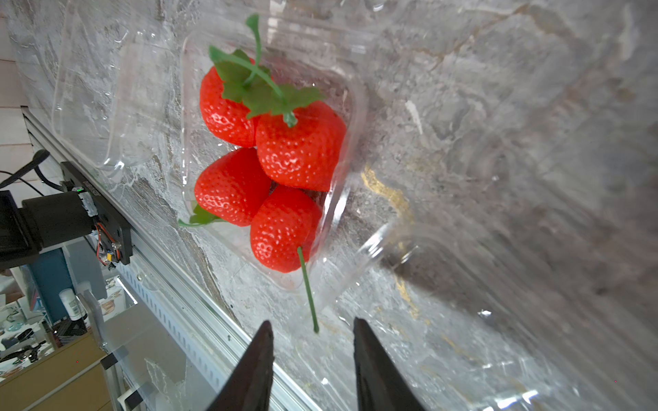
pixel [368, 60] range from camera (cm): 9.9
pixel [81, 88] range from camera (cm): 26.5
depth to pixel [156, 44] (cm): 17.1
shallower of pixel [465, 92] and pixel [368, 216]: pixel [465, 92]
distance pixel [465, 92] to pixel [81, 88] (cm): 38.2
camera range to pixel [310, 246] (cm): 12.1
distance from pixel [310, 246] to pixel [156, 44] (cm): 18.2
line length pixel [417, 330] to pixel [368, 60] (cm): 12.5
